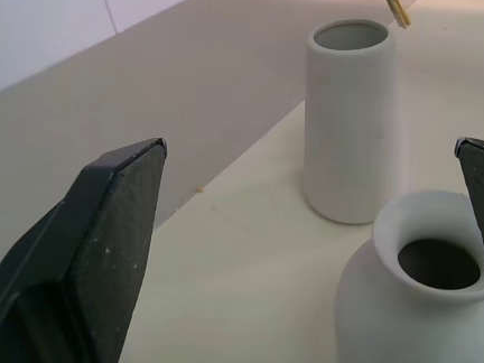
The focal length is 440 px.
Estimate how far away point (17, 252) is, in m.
0.06
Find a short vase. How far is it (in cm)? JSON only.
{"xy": [435, 300], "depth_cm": 13.7}
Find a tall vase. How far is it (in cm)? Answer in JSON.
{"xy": [350, 121], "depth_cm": 28.1}
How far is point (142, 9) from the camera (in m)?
0.76
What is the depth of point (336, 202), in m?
0.32
